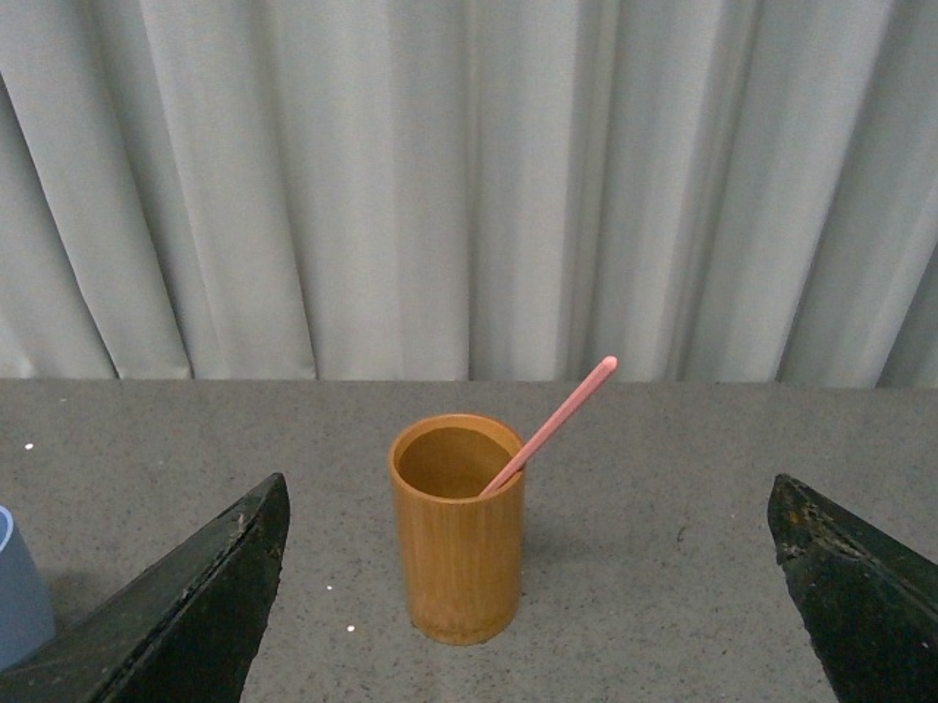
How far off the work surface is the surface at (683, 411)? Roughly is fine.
0 cm

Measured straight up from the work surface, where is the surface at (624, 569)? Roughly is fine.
0 cm

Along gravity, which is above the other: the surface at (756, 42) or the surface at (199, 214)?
the surface at (756, 42)

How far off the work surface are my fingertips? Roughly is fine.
28 cm

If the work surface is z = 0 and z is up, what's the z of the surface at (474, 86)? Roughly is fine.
30 cm

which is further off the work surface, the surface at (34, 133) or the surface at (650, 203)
the surface at (34, 133)

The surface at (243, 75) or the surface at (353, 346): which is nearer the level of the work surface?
the surface at (353, 346)

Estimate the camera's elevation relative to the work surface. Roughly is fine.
35 cm

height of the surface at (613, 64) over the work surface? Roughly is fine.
32 cm

